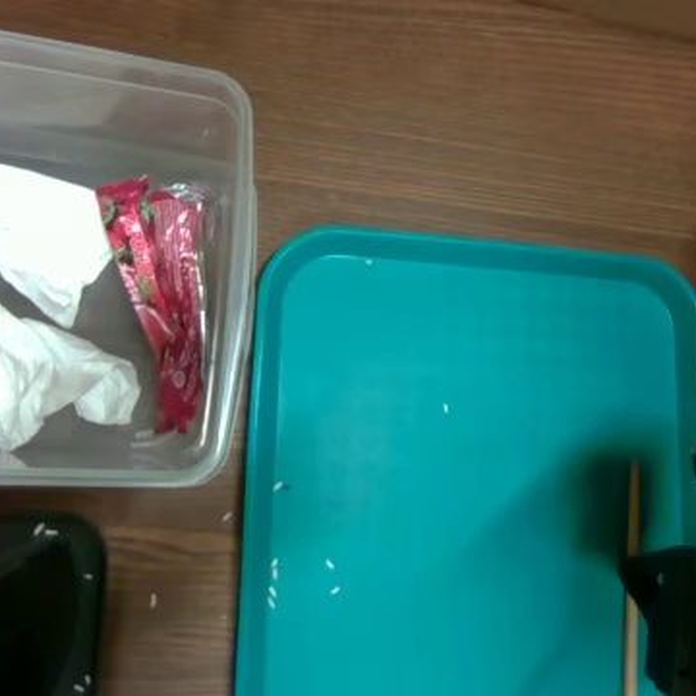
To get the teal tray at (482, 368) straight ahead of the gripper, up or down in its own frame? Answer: down
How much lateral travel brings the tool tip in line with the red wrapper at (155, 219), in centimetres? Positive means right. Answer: -12.0
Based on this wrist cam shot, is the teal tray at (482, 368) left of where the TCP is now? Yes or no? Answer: No.
